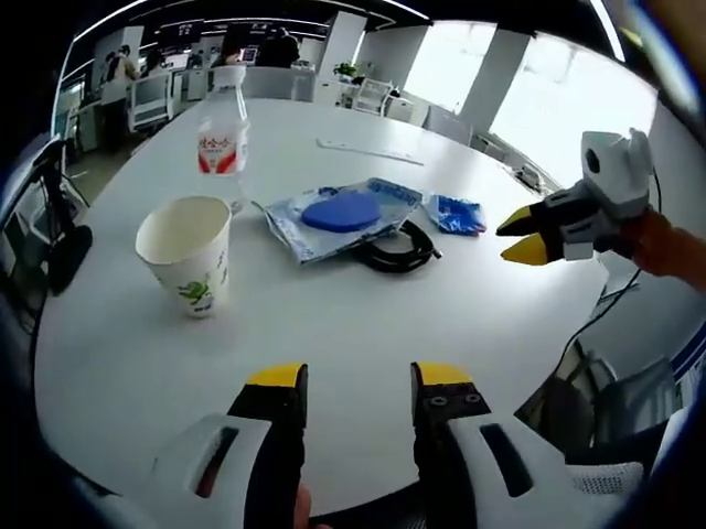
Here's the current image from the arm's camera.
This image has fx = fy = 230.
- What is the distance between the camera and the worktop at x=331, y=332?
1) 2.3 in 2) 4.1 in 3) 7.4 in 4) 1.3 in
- 3) 7.4 in
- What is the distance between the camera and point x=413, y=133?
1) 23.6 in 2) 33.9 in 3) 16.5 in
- 2) 33.9 in
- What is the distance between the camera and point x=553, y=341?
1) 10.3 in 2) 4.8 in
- 1) 10.3 in
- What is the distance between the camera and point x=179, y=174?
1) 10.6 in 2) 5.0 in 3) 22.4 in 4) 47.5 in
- 1) 10.6 in
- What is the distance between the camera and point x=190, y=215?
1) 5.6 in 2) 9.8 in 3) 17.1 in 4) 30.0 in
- 1) 5.6 in
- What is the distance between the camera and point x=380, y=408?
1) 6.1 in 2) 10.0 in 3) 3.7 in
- 1) 6.1 in
